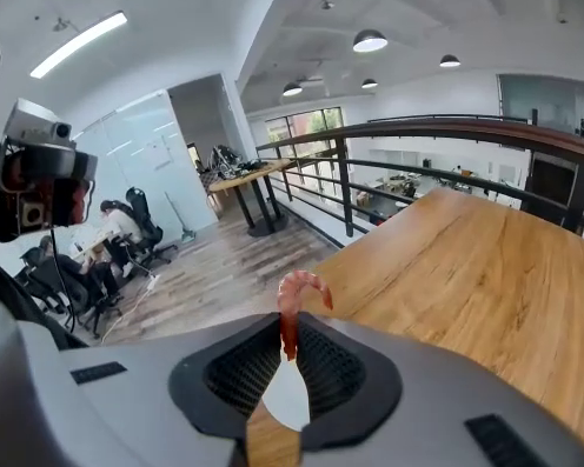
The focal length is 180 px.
Operator: How far into the scene is the spot at <386, 102>, counting from the camera, in feet? Just the number.
Robot: 13.9
Operator: Determine whether the spot at <127, 272> is positioned farther from the camera than the spot at <221, 208>. Return a boolean.
Robot: False
Operator: Find the real distance, not the image one, between the spot at <127, 272> and the spot at <221, 208>. (in feet) Just the number.
Robot: 5.8
Operator: distance camera the spot at <369, 274>
(in feet) Just the number.
Robot: 1.0
Operator: In terms of distance from the camera, does the spot at <402, 114> exceed the spot at <342, 224>? Return a boolean.
Robot: True
Operator: How far is the spot at <164, 255> from where the picture was taken, in feet? Just the number.
Robot: 6.6
Operator: Give an estimate of the distance between the spot at <164, 255> and the spot at <386, 102>. (in feet) Just the number.
Robot: 21.4
